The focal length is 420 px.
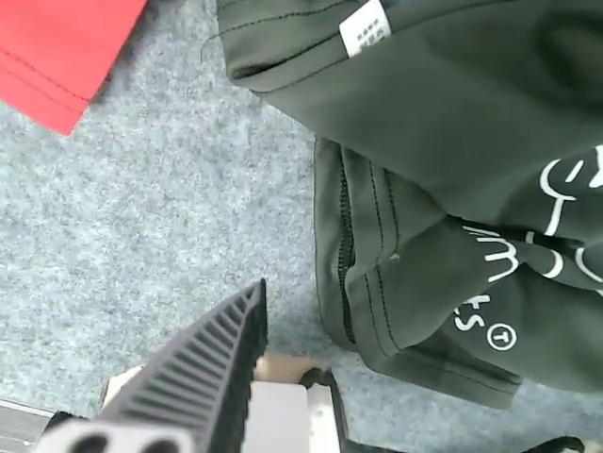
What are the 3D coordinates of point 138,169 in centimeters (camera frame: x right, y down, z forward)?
(-6.5, -2.3, 17.0)

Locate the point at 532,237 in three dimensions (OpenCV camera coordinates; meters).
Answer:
(0.097, 0.004, 0.178)

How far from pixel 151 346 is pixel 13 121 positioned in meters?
0.116

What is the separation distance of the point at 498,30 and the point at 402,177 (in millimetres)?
58

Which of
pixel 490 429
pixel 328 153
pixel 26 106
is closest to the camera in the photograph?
pixel 26 106

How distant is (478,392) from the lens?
0.716ft

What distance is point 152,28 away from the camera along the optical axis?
0.148 metres

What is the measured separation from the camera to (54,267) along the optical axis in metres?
0.191

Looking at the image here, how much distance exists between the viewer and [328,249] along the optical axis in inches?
7.32

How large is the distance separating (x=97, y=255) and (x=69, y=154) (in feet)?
0.152

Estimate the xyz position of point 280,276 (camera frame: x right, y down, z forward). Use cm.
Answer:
(-0.9, 2.2, 19.6)

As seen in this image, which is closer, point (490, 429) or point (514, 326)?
point (514, 326)

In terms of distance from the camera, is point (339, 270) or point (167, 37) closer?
point (167, 37)

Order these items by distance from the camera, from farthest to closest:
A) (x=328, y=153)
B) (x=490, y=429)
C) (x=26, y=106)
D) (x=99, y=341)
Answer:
(x=490, y=429) > (x=99, y=341) > (x=328, y=153) > (x=26, y=106)

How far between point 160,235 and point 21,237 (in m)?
0.059

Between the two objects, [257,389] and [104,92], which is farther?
[257,389]

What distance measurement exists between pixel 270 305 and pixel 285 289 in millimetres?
11

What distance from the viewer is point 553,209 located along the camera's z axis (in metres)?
0.173

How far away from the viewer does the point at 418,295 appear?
0.174 metres

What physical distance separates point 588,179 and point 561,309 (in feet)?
0.182

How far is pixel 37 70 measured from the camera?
131mm

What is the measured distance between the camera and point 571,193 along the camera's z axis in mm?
177

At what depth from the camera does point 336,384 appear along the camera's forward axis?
0.235 m
